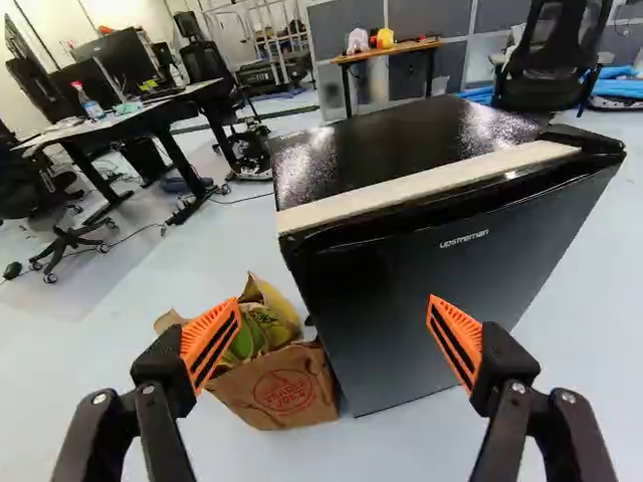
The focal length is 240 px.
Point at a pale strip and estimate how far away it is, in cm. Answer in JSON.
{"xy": [432, 187], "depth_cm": 30.4}
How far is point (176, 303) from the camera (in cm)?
134.1
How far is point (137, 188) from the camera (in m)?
2.829
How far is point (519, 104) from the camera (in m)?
1.563
